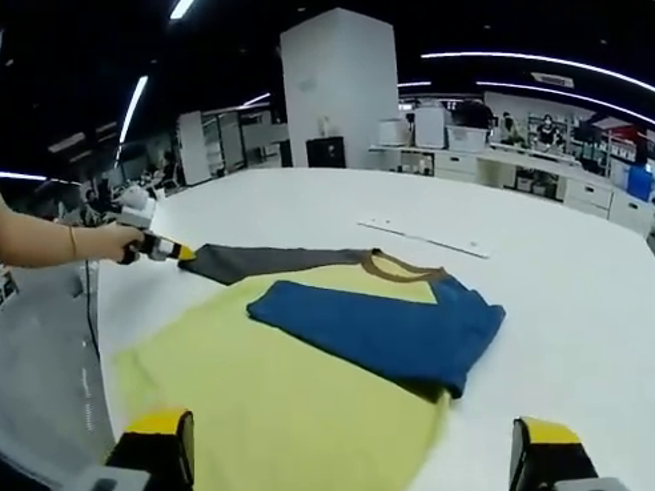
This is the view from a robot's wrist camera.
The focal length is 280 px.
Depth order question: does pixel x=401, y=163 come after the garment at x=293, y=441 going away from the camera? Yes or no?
yes
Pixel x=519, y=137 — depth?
Estimated at 402 centimeters.
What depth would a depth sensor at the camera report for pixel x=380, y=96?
It's roughly 294 centimeters from the lens.
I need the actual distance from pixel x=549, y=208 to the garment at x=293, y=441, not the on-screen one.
About 92 centimeters, straight-line.
